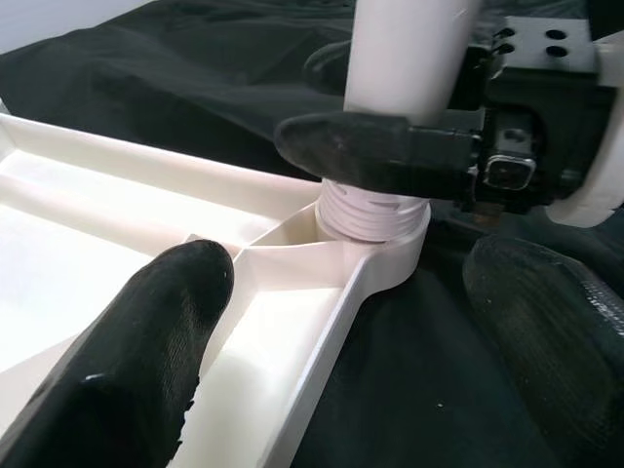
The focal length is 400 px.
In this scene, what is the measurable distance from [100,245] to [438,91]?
219 mm

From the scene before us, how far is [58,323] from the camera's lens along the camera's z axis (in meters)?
0.209

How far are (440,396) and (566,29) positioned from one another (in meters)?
0.136

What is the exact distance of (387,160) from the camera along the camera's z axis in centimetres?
12.2

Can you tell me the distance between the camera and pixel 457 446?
0.146 m

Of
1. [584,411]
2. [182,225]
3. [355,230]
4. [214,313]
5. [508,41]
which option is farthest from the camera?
[182,225]

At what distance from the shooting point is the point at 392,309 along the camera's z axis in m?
0.186

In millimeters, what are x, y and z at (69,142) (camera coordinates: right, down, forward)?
(-171, -64, 270)

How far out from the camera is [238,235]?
0.227 m

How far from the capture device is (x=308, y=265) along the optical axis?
18.2 cm

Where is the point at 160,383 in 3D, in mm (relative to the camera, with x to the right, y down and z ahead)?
(-25, 23, 62)

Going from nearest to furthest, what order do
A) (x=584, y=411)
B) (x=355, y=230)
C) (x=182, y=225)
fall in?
(x=584, y=411), (x=355, y=230), (x=182, y=225)

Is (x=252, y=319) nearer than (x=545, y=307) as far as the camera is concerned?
No

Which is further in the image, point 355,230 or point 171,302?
point 355,230

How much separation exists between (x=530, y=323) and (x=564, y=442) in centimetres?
2.0

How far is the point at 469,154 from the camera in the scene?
0.389 ft

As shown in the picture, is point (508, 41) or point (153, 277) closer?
point (153, 277)

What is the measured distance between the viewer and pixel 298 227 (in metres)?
0.198

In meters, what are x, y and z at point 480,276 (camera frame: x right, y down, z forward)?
(0.038, 0.010, 0.091)

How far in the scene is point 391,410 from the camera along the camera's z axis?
0.155m

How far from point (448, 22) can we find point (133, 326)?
0.380 ft
